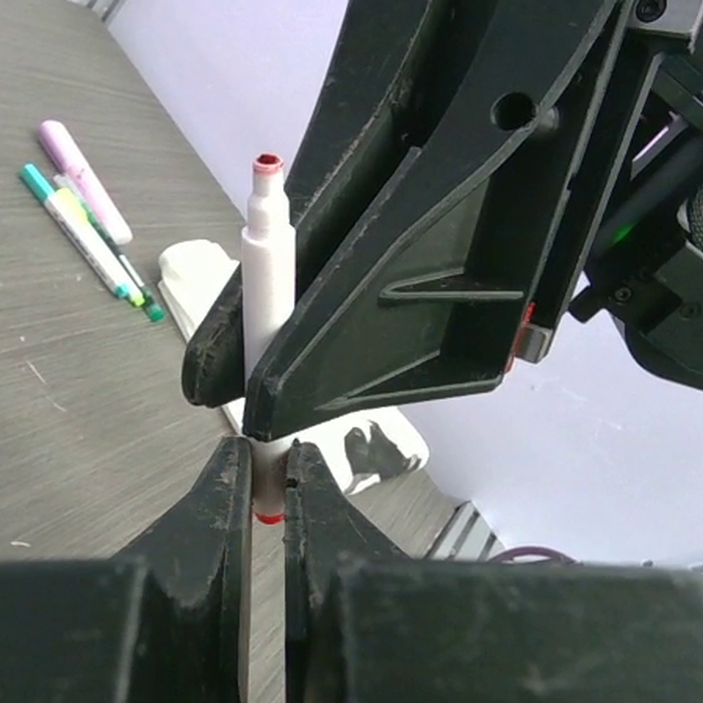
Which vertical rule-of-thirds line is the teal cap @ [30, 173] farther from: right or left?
right
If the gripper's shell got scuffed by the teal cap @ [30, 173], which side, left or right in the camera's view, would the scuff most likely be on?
left
